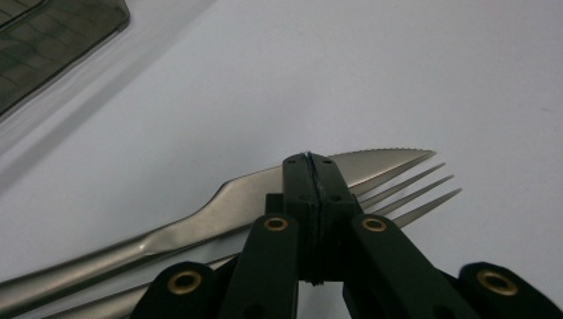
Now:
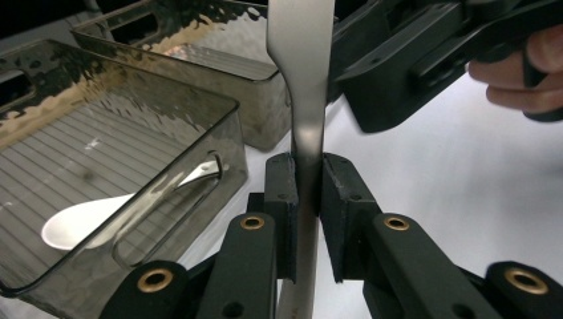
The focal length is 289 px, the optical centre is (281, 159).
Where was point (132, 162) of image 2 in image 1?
out of view
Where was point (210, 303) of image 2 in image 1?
on the gripper
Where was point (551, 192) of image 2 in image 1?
out of view
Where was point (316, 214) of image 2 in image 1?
moved
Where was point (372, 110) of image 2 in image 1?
moved
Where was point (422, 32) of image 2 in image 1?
moved
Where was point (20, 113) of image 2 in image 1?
out of view
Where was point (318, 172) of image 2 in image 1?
moved
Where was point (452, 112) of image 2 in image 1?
out of view
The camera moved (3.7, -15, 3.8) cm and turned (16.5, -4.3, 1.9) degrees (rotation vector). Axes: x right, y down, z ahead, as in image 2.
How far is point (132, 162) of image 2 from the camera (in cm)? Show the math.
In image 1: out of view, so can't triangulate
Depth ≈ 27.1 cm
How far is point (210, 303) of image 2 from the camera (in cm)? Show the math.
In image 1: it moves with the camera, so can't triangulate
Depth ≈ 4.8 cm
